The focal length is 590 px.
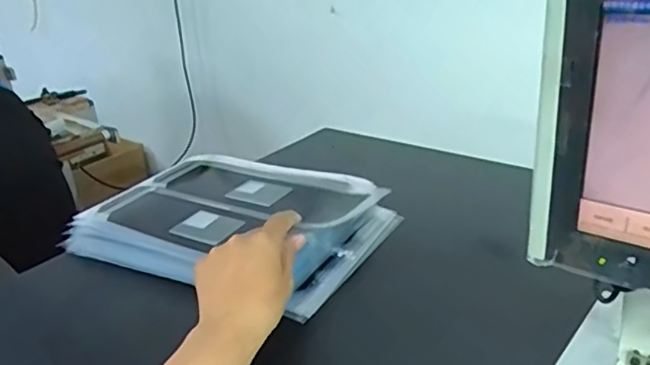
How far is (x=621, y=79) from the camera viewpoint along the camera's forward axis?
0.947 feet

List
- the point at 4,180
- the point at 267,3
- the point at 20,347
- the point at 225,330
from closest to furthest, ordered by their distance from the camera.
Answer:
1. the point at 225,330
2. the point at 20,347
3. the point at 4,180
4. the point at 267,3

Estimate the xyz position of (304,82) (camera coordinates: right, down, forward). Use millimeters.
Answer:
(-61, -296, 1754)

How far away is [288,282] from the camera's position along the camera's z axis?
471 mm

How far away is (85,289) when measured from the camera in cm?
57.6

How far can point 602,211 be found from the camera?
318 mm

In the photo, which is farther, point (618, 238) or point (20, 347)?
point (20, 347)

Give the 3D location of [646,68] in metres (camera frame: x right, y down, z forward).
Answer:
(0.151, -0.054, 0.280)

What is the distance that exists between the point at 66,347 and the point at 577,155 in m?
0.506

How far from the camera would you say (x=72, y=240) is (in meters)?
0.658

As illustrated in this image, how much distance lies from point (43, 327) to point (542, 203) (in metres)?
0.470

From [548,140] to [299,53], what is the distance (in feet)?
4.655

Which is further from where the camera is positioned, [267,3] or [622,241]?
[267,3]

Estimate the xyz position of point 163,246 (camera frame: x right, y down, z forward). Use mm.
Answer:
(-170, 67, 619)

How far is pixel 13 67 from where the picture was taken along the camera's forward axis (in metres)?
1.500

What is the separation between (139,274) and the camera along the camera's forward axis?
609 mm

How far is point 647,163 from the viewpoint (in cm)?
29.6

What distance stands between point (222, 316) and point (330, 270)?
172mm

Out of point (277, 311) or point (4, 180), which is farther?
point (4, 180)

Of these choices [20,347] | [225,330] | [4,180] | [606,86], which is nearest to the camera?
[606,86]

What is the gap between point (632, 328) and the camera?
0.388m

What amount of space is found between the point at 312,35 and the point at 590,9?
4.633 ft

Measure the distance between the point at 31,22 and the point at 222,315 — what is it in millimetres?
1499
